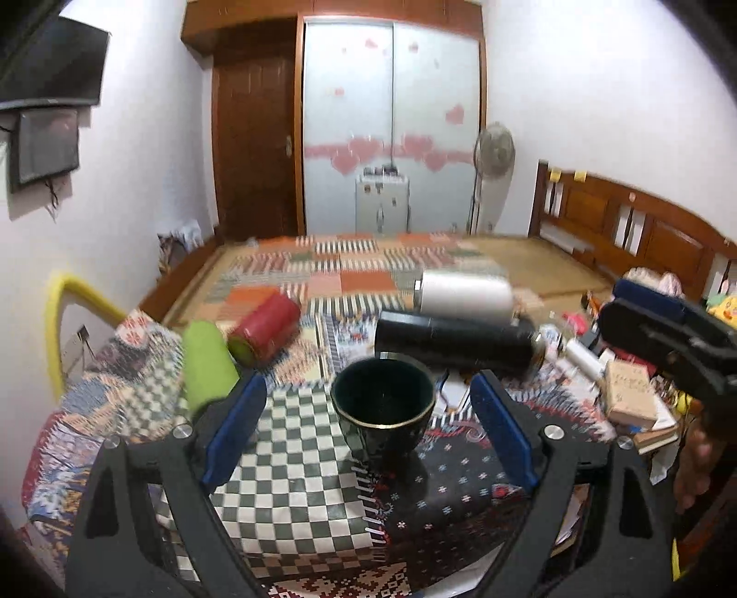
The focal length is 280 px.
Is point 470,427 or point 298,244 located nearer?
point 470,427

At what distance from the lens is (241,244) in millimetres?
1373

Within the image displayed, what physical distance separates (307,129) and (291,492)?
7.350 feet

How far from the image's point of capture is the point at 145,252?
1382mm

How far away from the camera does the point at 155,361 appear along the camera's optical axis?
1.516ft

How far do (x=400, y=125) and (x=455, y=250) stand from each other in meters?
1.30

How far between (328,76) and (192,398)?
230.0cm

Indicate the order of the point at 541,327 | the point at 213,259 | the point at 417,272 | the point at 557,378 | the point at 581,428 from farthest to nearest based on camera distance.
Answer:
the point at 213,259 > the point at 417,272 > the point at 541,327 > the point at 557,378 > the point at 581,428

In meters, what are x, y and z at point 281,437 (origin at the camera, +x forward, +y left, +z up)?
(0.245, 0.086, -0.139)

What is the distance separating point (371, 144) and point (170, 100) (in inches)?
67.11

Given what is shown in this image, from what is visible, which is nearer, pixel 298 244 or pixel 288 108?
pixel 298 244

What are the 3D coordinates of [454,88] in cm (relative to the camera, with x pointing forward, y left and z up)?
(180.5, -70.9, 172.7)

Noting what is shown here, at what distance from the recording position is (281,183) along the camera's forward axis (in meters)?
2.52

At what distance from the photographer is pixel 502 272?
1.09 metres

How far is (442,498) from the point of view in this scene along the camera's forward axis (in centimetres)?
18.4

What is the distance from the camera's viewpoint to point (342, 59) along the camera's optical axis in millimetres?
1601

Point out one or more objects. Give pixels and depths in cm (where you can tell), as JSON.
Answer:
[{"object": "black flask", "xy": [454, 341], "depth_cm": 30.8}, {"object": "green bottle", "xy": [207, 364], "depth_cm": 25.2}, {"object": "red bottle", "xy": [267, 327], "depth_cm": 33.8}, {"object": "yellow hoop", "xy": [69, 313]}, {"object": "white flask", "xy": [465, 292], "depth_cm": 35.8}]

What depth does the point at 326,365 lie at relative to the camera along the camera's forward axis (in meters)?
0.35
